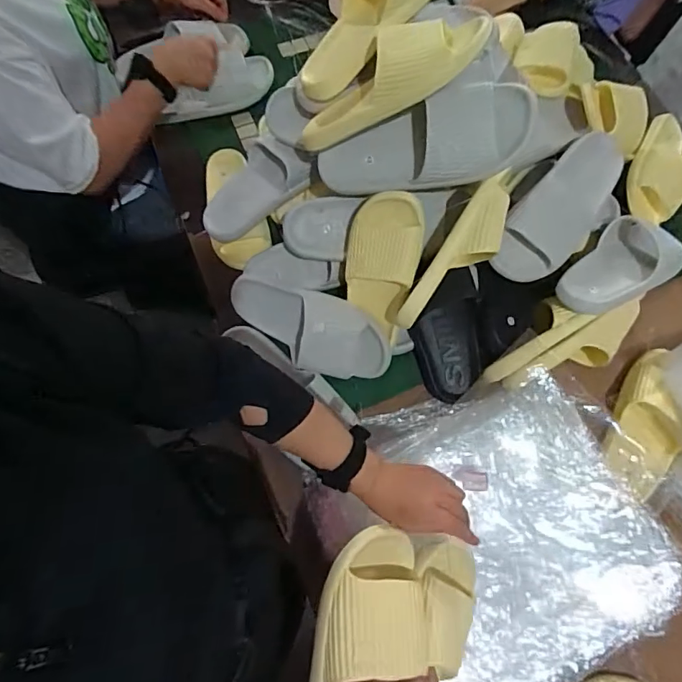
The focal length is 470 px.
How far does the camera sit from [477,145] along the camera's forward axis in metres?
0.56

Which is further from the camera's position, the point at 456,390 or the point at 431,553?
the point at 456,390

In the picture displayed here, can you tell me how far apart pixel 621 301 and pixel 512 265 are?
0.517ft

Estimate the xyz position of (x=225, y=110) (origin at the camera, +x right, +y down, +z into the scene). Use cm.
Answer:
(-21.7, -43.2, 88.5)

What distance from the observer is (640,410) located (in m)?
0.70

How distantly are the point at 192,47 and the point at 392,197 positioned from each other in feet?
1.38

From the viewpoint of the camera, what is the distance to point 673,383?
2.235 ft

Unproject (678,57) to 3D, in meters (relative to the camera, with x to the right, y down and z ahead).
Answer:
(1.194, -1.006, 1.675)

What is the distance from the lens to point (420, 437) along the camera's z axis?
27.77 inches

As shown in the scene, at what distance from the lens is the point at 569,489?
2.118ft

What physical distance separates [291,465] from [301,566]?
144 mm

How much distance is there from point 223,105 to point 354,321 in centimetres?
51.5

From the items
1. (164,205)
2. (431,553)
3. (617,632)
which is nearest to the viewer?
(431,553)

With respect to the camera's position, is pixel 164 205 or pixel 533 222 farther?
pixel 164 205

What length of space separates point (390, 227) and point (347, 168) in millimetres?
98

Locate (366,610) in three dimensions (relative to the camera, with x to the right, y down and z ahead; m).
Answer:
(0.025, 0.264, 0.463)

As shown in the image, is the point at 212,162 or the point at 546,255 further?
the point at 212,162

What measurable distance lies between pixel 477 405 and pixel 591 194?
330mm

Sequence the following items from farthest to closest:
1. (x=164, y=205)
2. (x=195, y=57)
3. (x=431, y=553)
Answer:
1. (x=164, y=205)
2. (x=195, y=57)
3. (x=431, y=553)

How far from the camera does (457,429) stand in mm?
695

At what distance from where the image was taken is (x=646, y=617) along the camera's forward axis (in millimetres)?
596

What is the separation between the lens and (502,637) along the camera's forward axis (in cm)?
59.9

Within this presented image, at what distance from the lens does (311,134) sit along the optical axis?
2.001 feet
